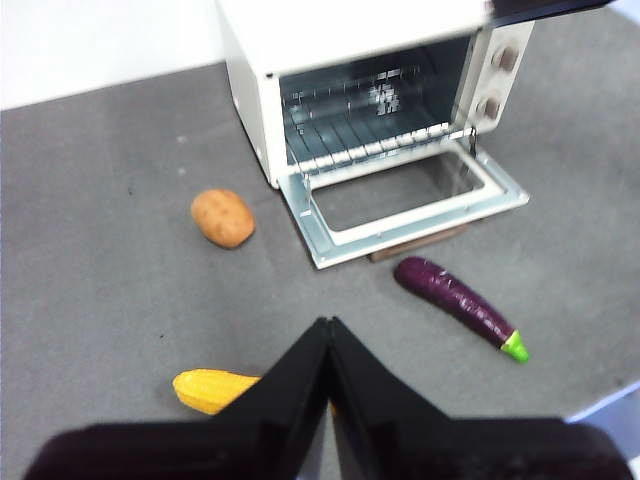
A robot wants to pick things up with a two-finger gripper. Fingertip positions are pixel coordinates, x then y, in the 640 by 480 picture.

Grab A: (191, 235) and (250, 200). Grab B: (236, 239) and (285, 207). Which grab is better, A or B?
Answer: A

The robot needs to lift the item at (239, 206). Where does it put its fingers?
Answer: [[188, 228], [258, 211]]

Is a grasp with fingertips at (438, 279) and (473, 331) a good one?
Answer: No

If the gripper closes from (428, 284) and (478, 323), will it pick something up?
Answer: No

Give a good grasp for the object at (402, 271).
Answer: [[438, 326], [470, 283]]

